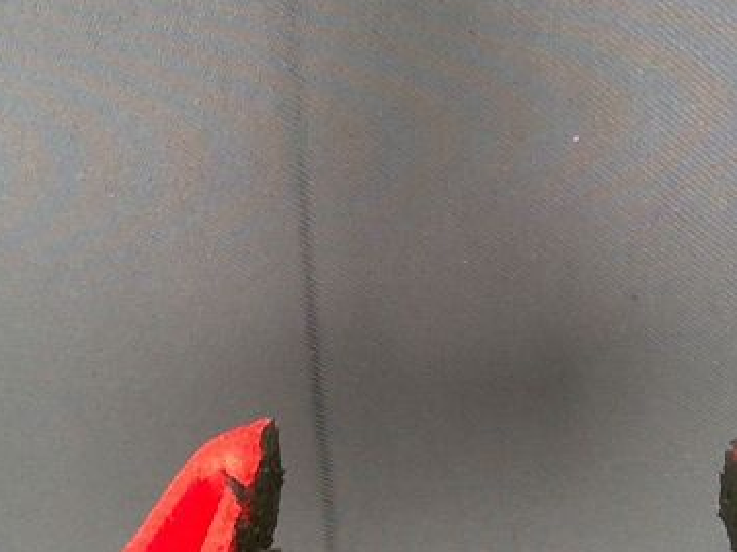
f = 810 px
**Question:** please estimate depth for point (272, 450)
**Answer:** Depth: 9.1 centimeters.

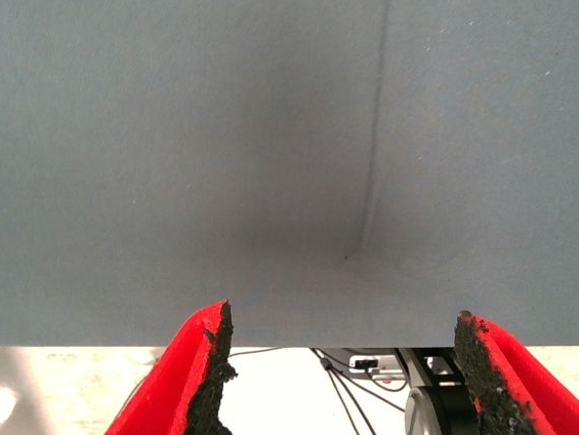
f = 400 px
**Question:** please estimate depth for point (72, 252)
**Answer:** Depth: 21.7 centimeters.

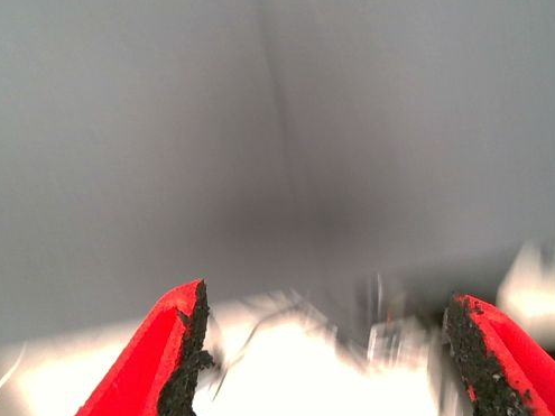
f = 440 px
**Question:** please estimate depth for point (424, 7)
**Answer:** Depth: 19.3 centimeters.

